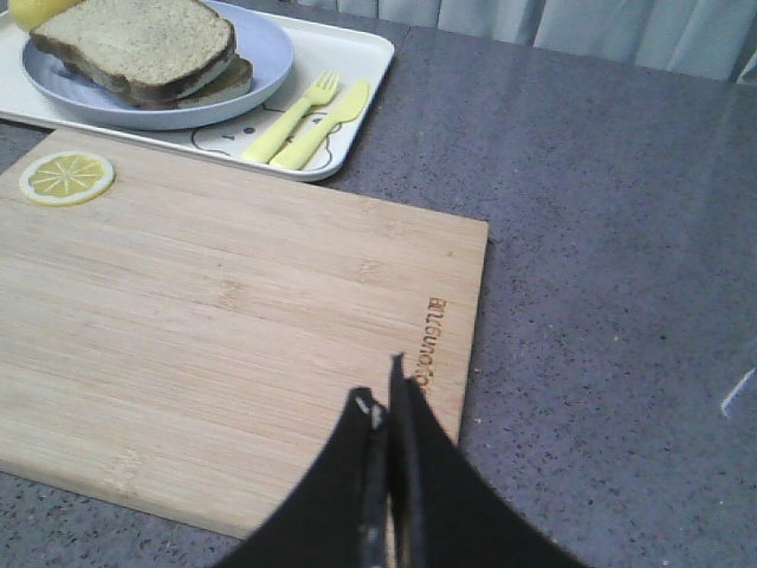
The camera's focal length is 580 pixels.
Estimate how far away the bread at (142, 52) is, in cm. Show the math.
Actual span ≈ 15.1 cm
Edges: (47, 52), (234, 52)
Span in the image = 234 - 47 = 187 px
Depth = focal length × actual span / span in the image = 580 × 15.1 / 187 = 46.8 cm
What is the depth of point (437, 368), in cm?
31.6
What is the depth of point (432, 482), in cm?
7.9
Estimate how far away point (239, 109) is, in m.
0.478
